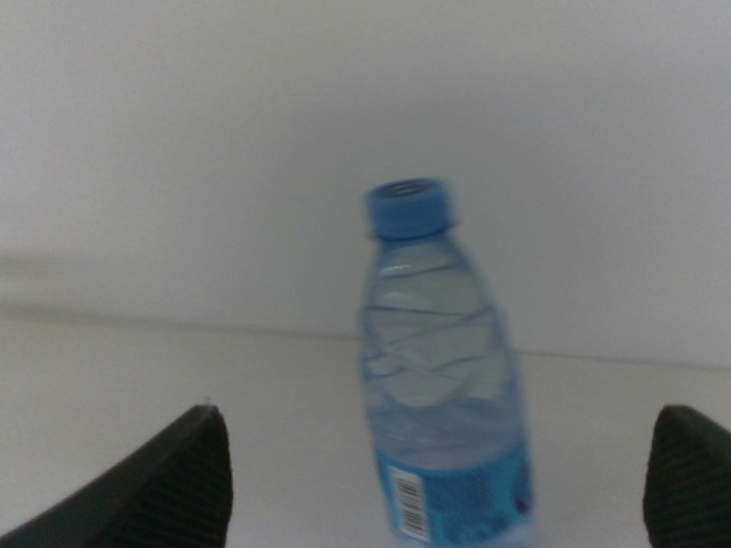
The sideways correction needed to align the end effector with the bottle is 0.3 in right.
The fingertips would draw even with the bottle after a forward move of 5.1 in.
